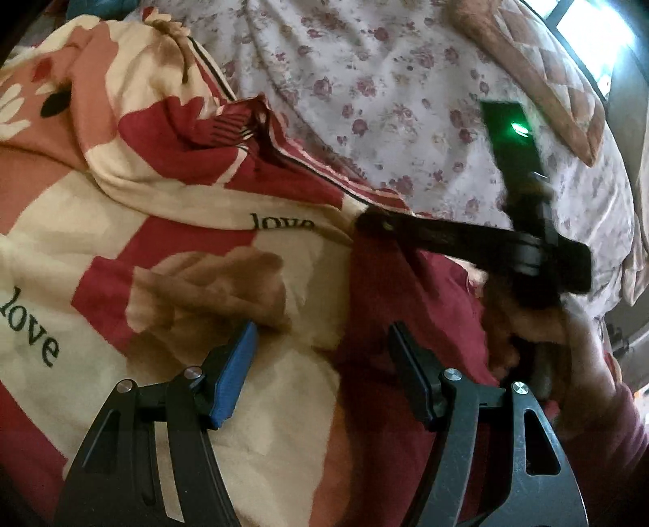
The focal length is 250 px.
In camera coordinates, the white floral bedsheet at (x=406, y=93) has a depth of 10.3 inches.
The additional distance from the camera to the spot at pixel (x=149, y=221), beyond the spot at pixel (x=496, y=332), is 1.0 inches.
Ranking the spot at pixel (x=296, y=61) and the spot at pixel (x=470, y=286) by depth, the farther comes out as the spot at pixel (x=470, y=286).
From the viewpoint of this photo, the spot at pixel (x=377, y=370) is 5.6 inches away.
